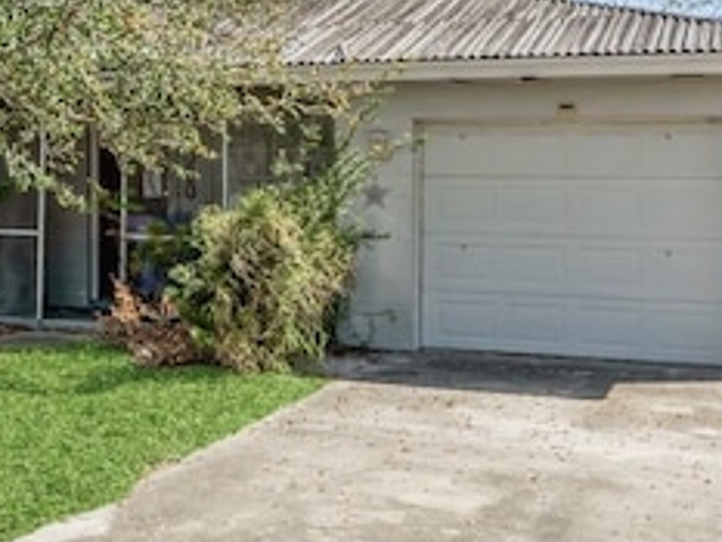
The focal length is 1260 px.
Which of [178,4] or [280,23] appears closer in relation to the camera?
[178,4]

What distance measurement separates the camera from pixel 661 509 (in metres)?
6.86

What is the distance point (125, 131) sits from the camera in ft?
27.3

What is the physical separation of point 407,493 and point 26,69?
3118 mm

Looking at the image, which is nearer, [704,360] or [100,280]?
[704,360]

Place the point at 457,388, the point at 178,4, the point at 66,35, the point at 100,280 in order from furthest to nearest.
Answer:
1. the point at 100,280
2. the point at 457,388
3. the point at 178,4
4. the point at 66,35

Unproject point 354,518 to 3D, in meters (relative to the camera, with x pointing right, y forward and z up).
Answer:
(-0.05, 6.44, -1.22)

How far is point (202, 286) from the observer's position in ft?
34.6

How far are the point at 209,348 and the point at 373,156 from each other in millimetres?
2335

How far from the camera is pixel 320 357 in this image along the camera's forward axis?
1125 cm

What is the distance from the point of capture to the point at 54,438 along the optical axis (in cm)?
781

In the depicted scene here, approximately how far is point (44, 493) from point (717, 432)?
4.54m

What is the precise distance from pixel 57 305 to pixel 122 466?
23.1 feet

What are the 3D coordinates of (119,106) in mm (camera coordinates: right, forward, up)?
(-1532, 7866, 1041)

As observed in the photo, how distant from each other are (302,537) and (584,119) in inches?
246

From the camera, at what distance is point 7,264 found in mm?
13289

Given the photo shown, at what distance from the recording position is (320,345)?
11.2m

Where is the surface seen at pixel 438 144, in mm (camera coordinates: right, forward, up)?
(690, 11752, 1170)

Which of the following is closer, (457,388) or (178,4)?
(178,4)

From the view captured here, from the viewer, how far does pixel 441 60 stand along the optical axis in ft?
36.1

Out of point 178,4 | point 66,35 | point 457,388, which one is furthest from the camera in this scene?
point 457,388

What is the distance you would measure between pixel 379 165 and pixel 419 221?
64 cm

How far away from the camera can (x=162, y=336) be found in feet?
35.4
